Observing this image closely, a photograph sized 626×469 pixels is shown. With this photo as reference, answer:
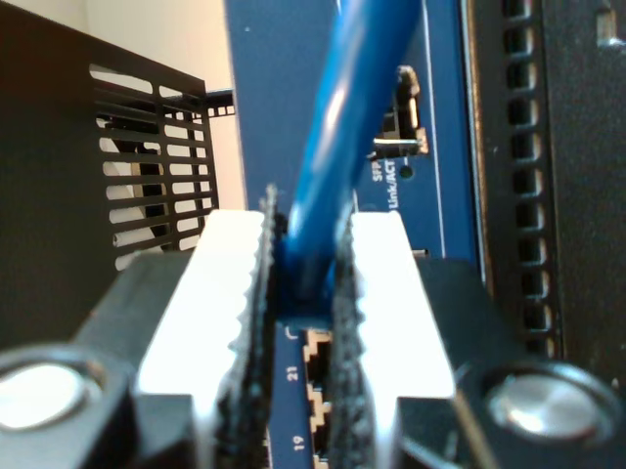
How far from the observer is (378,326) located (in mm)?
74

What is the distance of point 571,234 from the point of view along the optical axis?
0.10 metres

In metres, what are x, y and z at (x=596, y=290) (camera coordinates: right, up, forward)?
(0.045, -0.009, 0.098)

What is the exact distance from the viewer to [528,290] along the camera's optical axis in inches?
3.97

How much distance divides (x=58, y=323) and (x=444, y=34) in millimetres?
263

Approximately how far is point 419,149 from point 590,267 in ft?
0.12

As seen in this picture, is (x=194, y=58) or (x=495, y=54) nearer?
(x=495, y=54)

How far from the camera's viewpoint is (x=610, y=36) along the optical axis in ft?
0.31

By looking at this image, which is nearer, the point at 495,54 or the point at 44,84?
the point at 495,54

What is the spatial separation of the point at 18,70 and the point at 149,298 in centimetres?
25.2

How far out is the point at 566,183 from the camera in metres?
0.10

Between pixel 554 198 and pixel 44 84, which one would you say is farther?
pixel 44 84

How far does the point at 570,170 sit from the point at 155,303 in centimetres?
6.7

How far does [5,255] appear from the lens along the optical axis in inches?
10.64

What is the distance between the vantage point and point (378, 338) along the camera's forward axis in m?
0.07

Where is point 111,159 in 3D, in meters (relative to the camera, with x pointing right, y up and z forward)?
(-0.127, 0.045, 0.366)

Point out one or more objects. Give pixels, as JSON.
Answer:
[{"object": "cable", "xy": [337, 147]}]

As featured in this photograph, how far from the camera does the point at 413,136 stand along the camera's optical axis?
0.11 meters
